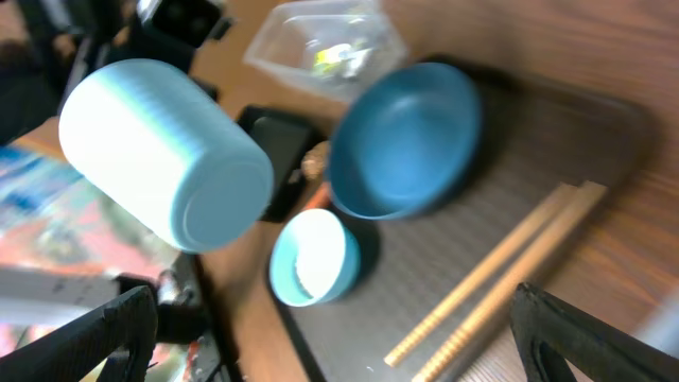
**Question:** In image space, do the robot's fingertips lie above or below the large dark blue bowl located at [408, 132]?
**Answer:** below

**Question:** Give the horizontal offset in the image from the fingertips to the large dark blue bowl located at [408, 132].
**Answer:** right by 9.1 centimetres

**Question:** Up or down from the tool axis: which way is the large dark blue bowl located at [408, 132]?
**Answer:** down

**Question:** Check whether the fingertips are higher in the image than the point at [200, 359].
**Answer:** yes

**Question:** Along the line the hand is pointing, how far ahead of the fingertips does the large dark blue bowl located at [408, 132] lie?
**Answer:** 36.5 centimetres

